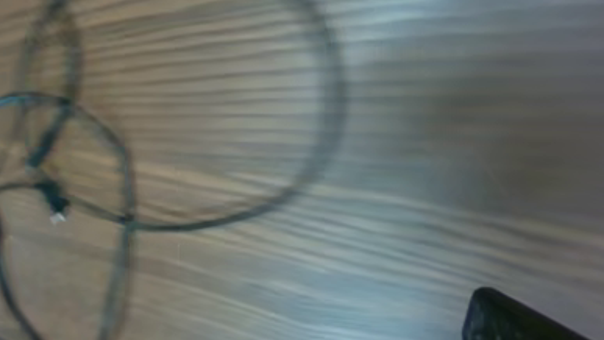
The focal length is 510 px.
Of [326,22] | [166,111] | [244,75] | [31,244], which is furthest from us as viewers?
[31,244]

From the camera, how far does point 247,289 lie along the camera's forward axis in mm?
335

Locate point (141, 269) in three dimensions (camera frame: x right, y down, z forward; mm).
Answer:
(-115, 71, 357)

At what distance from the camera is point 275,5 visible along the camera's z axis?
27.8 centimetres

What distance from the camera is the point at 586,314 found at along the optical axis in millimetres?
278

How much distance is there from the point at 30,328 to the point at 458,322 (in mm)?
338

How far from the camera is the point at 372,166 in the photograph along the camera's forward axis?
11.33 inches

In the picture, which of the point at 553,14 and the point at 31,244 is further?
the point at 31,244

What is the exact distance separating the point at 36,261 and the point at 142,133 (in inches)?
6.30

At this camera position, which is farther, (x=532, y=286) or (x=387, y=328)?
(x=387, y=328)

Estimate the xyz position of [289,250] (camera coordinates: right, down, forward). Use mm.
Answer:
(-9, 49, 318)

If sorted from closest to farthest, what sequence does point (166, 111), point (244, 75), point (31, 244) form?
point (244, 75)
point (166, 111)
point (31, 244)

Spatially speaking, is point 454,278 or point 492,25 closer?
point 492,25

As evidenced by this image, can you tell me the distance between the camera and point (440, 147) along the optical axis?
275 mm

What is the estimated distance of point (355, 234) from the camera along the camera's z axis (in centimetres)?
30.2

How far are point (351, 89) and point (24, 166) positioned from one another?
0.26m

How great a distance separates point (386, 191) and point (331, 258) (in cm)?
5.4

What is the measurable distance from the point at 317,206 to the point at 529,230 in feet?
0.35

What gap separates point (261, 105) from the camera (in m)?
0.30

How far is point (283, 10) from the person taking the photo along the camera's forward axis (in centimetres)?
27.7

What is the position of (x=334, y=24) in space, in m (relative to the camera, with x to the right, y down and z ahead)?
(0.017, -0.078, 0.272)

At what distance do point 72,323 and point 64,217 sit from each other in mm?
91

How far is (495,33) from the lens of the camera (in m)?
0.25
